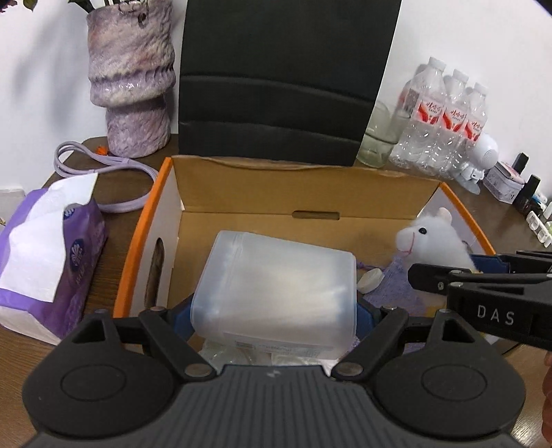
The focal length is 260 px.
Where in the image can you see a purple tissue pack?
(44, 255)

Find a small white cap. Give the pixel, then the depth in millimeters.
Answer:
(371, 277), 239 millimeters

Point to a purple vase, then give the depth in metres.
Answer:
[130,83], 0.255 metres

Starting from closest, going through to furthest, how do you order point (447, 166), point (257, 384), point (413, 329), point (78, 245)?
1. point (257, 384)
2. point (413, 329)
3. point (78, 245)
4. point (447, 166)

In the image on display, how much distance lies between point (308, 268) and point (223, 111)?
262mm

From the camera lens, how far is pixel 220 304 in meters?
0.114

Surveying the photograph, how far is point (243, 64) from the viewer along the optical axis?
26.4 cm

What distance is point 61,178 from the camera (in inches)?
11.75

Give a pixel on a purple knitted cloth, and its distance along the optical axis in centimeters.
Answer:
(397, 286), 23.0 centimeters

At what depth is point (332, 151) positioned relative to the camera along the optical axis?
1.151ft

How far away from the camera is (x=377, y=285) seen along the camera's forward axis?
0.238 metres

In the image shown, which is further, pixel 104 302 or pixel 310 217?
pixel 310 217

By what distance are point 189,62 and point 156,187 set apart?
0.593 feet

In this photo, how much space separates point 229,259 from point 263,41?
0.876ft

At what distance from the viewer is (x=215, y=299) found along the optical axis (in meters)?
0.115

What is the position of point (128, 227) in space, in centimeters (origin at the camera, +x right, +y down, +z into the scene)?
(-16.3, -0.4, 25.5)

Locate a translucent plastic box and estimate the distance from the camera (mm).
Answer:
(279, 283), 124 mm

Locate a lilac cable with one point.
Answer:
(103, 165)

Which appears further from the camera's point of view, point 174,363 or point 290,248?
point 290,248

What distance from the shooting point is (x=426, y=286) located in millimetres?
149

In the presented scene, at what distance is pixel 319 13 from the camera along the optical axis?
21.9 centimetres

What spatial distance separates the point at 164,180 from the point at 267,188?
0.108m

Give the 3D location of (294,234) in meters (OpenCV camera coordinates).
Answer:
(0.022, 0.003, 0.280)
